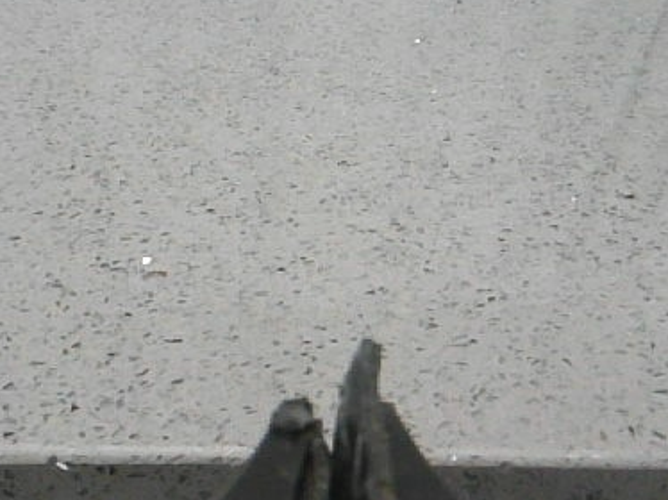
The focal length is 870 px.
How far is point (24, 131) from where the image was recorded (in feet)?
0.991

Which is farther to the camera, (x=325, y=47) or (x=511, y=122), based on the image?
(x=325, y=47)

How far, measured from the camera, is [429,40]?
15.19 inches

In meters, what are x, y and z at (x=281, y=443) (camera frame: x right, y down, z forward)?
(-0.006, 0.023, 0.103)

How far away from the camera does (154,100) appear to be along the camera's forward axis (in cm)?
32.6

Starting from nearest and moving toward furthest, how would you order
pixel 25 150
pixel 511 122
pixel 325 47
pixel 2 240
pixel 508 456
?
1. pixel 508 456
2. pixel 2 240
3. pixel 25 150
4. pixel 511 122
5. pixel 325 47

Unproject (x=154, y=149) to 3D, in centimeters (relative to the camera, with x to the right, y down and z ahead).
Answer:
(-6.0, -3.4, 29.3)

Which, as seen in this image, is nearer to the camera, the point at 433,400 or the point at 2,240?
the point at 433,400

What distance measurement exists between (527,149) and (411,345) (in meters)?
0.115

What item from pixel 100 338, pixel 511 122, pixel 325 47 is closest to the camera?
pixel 100 338

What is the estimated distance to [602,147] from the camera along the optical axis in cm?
30.0

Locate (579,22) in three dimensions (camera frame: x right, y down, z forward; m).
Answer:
(0.114, -0.105, 0.408)

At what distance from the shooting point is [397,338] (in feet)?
0.693

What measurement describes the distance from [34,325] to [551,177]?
0.163m

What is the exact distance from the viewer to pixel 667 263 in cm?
24.0

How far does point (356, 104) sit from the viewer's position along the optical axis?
326mm

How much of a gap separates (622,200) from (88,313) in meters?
0.161

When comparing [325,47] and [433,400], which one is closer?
[433,400]

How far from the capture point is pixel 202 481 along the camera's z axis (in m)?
0.180

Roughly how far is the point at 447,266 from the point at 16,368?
112 millimetres

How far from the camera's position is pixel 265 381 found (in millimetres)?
198

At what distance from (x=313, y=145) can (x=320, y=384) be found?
12.0cm

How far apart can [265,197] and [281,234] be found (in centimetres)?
2.2
